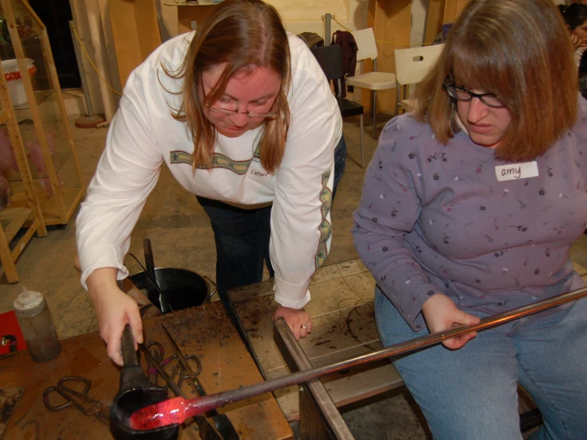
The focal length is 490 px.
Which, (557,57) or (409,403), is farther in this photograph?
(409,403)

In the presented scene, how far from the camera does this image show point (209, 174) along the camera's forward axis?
1377mm

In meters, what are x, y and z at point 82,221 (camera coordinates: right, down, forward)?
(-0.50, 0.00, 1.16)

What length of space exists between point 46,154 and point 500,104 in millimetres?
2977

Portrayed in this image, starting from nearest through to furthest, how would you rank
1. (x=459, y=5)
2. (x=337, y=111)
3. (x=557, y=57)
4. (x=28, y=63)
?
1. (x=557, y=57)
2. (x=337, y=111)
3. (x=28, y=63)
4. (x=459, y=5)

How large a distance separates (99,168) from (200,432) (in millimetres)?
689

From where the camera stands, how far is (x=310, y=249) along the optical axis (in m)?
1.35

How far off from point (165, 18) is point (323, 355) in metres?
4.59

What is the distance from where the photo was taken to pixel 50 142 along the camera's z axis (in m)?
3.36

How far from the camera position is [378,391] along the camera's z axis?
1407 mm

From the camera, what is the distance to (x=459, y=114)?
1186 millimetres

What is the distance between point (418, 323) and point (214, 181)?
0.68 metres

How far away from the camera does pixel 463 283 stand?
1317 millimetres

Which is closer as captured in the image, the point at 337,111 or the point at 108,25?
the point at 337,111

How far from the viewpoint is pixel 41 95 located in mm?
3343

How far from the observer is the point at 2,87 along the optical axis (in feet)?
9.07

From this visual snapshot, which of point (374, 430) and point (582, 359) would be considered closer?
point (582, 359)

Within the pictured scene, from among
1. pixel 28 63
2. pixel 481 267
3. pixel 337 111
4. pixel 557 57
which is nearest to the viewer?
pixel 557 57

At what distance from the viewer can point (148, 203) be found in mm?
3731

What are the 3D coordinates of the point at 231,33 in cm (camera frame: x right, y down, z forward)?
(-13, -39, 104)

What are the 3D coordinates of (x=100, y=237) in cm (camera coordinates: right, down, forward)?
(-45, 4, 114)

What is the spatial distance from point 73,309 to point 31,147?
1.32 metres

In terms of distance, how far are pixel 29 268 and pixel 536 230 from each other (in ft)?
9.13
